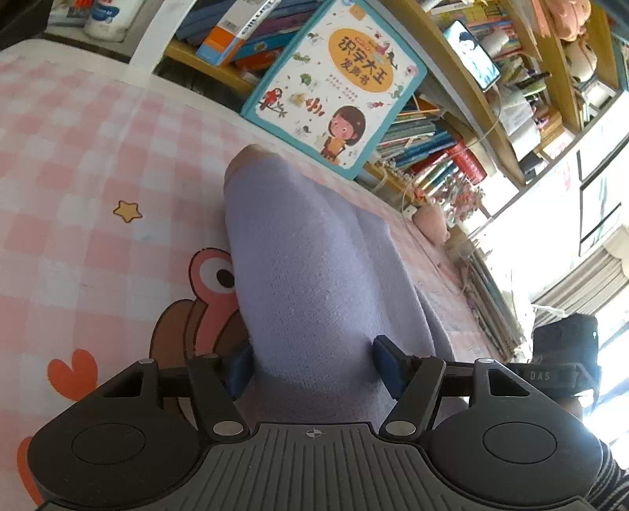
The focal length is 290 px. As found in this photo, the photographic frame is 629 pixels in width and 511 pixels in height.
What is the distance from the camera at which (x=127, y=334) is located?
4.66 inches

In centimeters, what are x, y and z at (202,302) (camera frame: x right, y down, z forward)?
(-6.6, 1.9, 16.2)

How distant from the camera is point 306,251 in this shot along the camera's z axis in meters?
0.156

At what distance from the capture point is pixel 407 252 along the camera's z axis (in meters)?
0.497

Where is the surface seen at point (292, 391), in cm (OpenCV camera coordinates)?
(-1.0, 5.2, 12.0)

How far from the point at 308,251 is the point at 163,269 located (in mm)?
85

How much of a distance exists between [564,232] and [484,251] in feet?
7.343

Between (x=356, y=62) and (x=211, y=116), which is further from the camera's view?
(x=356, y=62)

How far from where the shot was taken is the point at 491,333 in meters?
0.576

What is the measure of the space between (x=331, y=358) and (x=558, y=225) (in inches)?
113.56

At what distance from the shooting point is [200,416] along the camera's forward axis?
63 millimetres

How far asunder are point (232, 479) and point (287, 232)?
5.13 inches

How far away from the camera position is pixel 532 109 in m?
0.469

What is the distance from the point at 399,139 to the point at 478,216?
1.348ft

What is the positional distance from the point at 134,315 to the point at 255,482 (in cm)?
11.6

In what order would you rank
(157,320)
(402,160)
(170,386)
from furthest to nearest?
(402,160)
(157,320)
(170,386)

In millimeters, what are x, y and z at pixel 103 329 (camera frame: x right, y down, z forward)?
(-100, 28, 110)

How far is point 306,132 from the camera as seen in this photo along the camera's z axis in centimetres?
43.7

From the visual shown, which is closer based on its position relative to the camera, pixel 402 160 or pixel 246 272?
pixel 246 272

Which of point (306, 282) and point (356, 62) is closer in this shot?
point (306, 282)

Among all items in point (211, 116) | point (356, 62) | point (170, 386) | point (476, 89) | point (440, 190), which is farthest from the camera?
point (440, 190)

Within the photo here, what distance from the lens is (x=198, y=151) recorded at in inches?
10.09

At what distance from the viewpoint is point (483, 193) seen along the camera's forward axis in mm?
771
